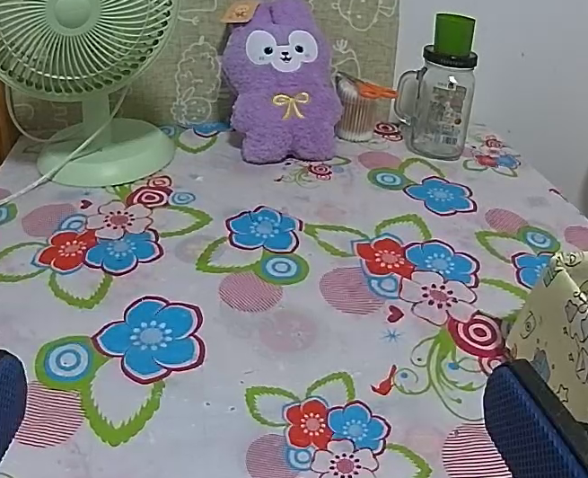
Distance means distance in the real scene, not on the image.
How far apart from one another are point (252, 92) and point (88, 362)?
1.306 ft

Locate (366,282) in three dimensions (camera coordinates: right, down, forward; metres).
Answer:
(0.064, 0.039, 0.484)

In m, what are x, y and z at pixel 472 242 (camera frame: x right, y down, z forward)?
(0.183, 0.005, 0.546)

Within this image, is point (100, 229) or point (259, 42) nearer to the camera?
point (100, 229)

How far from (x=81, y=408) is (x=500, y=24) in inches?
30.74

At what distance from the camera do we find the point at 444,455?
33.0cm

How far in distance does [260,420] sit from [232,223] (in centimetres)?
24.5

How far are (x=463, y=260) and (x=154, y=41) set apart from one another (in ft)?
1.238

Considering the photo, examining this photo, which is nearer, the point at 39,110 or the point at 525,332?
the point at 525,332

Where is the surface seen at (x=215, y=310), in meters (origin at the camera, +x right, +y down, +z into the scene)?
(-0.062, 0.058, 0.440)

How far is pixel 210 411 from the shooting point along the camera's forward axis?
351mm

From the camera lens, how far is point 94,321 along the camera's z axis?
414 millimetres

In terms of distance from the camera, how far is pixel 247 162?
2.205 ft

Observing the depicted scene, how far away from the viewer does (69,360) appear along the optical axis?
1.230 ft

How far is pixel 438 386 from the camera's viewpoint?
0.380 metres

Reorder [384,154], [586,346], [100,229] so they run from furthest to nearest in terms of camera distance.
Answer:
1. [384,154]
2. [100,229]
3. [586,346]

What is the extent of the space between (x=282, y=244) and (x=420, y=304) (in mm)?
144

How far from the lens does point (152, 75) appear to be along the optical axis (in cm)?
73.0

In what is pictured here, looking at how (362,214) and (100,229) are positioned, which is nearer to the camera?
(100,229)

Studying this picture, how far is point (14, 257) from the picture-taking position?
0.473 meters

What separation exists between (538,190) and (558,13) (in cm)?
35.6

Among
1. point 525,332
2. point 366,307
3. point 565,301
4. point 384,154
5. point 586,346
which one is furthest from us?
point 384,154

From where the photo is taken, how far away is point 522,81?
0.837 meters
